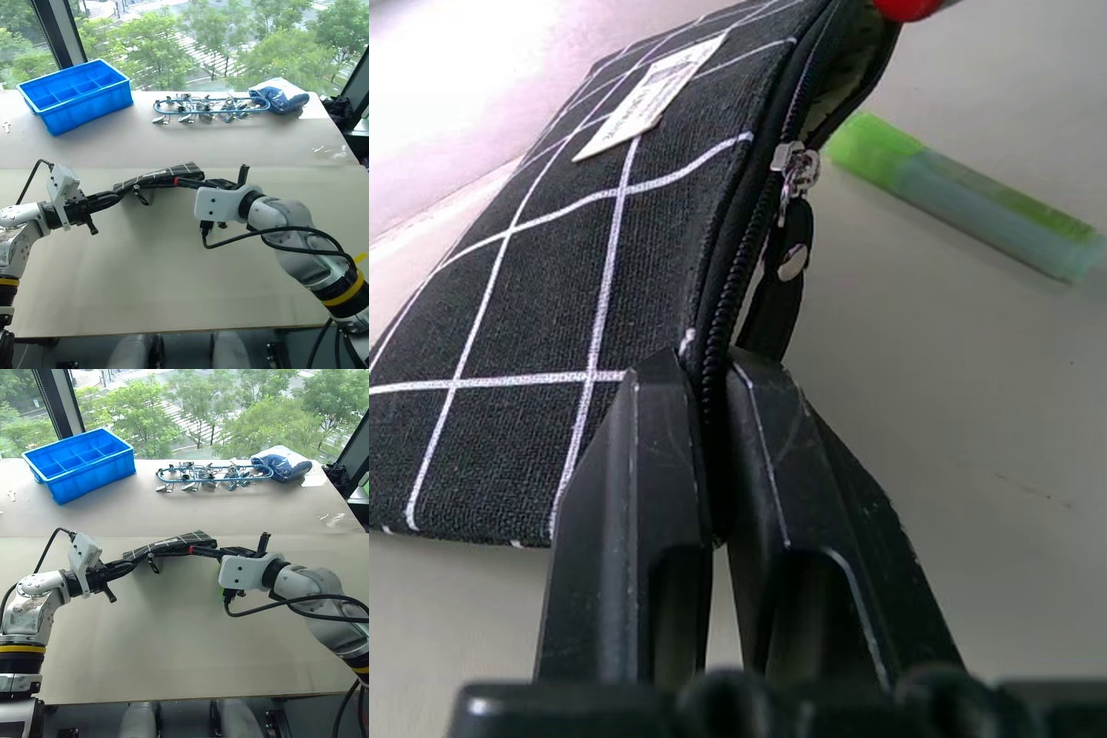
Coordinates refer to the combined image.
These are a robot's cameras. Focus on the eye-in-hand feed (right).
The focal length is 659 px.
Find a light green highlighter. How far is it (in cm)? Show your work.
Pixel: (970, 201)
Edges: (952, 225), (979, 172)
Span in the image = √((979 - 952)² + (225 - 172)²) = 59 px
True span ≈ 2.4 cm
Distance from the camera = focal length · true span / span in the image = 659 · 2.4 / 59 = 26.8 cm
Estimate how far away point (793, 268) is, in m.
0.128
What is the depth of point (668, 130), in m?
0.155
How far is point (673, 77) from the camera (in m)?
0.181
